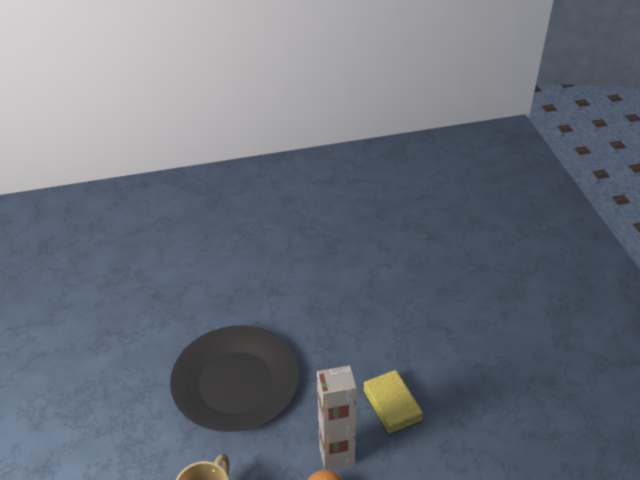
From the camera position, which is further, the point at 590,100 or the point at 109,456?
the point at 590,100

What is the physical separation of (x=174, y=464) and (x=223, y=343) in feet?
0.789

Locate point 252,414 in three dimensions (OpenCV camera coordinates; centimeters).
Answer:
(-11.2, 29.0, 126.6)

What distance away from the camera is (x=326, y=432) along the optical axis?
1.124 m

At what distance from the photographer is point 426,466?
3.945 feet

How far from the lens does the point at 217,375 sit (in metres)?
1.330

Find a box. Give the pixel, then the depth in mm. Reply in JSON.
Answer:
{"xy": [337, 416], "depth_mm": 1100}

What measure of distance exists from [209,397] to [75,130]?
2.259 feet

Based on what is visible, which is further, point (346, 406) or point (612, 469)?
point (612, 469)

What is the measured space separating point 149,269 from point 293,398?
42.7 cm

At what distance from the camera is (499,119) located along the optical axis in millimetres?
1867

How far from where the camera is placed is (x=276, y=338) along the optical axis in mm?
1365

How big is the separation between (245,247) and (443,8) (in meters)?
0.662

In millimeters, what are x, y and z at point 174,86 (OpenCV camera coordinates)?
(-308, -325, 1610)

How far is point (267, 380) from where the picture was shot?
132.1 cm

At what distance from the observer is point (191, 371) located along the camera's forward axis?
133.0cm

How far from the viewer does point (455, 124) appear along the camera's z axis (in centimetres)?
185.4
